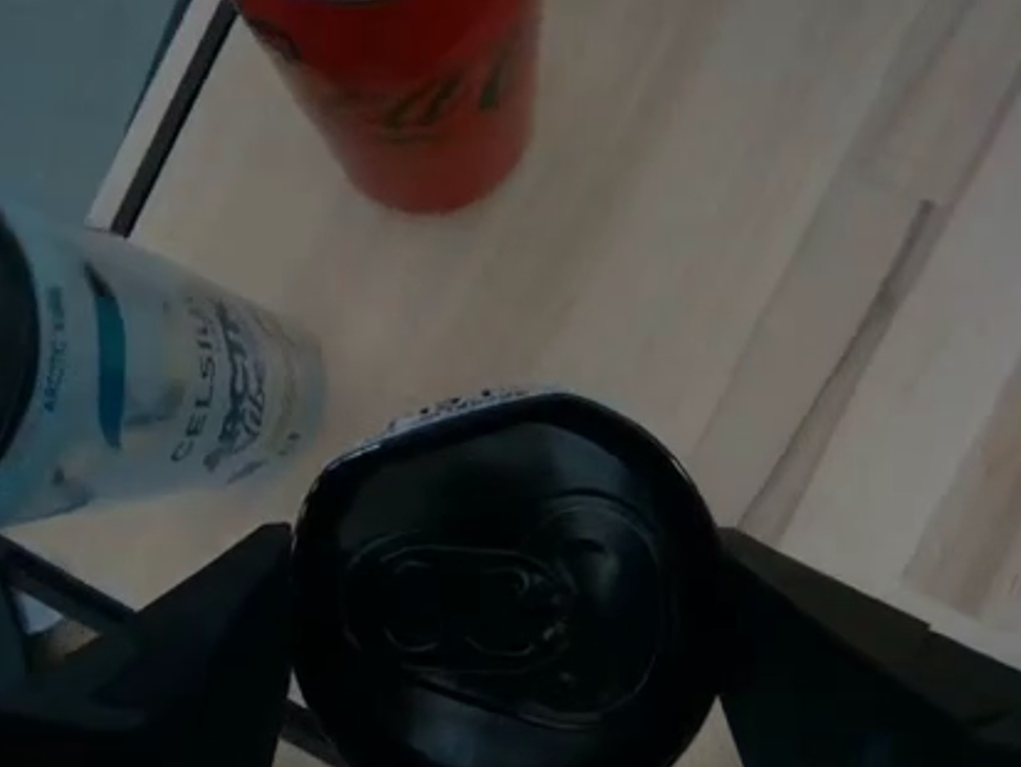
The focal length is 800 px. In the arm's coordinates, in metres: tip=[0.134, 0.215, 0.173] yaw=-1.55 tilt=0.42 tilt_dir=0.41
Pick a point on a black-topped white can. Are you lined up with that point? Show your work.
Black-topped white can: at (500, 597)
Where the gripper would land: (519, 572)
Gap right in the image ≈ -0.001 m
Gap up in the image ≈ -0.002 m
Image right, in the arm's axes = (cos(yaw), sin(yaw)) = (cos(-1.55), sin(-1.55)) = (0.021, -1.000)
Image up, in the arm's axes = (-sin(yaw), cos(yaw)) = (1.000, 0.021)
Move = gap right · image right + gap up · image up = -0.001 · (0.021, -1.000) + (-0.002) · (1.000, 0.021) = (-0.002, 0.001) m
Target = tip + move = (0.134, 0.215) + (-0.002, 0.001) = (0.132, 0.216) m
Length of the move = √((-0.002)² + 0.001²) = 0.002 m
Lined up (within 0.02 m)? 0.002 < 0.02, so yes
